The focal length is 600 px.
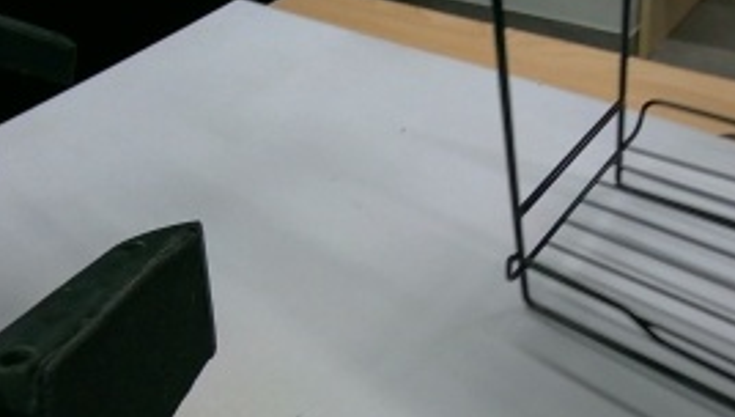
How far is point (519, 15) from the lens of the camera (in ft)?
5.44

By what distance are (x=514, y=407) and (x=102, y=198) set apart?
33.9 cm

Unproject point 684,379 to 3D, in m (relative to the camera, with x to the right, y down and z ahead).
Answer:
(0.143, 0.078, 0.255)

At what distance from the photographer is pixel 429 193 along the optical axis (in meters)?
0.39

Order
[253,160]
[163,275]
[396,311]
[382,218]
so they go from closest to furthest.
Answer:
[163,275]
[396,311]
[382,218]
[253,160]

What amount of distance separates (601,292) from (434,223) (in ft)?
0.36

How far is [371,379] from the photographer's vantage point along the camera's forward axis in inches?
11.68

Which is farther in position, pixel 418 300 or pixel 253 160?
pixel 253 160

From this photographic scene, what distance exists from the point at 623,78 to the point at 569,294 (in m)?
0.12

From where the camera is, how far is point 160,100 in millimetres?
559

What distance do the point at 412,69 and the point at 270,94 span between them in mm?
125

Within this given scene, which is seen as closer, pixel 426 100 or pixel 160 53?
pixel 426 100

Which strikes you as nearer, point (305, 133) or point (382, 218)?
point (382, 218)

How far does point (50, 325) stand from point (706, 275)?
30.9 centimetres

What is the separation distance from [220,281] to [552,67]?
0.33 metres

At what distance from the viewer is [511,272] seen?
0.31 metres

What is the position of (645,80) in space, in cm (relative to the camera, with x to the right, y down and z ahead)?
(22.5, -10.3, 45.6)

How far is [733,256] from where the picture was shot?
297 mm

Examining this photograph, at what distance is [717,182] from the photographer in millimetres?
337

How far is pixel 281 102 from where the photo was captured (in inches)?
20.21

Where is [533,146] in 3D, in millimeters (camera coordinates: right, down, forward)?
(114, -42, 399)

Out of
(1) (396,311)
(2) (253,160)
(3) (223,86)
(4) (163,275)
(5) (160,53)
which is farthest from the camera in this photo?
(5) (160,53)

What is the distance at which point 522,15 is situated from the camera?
165.7 centimetres
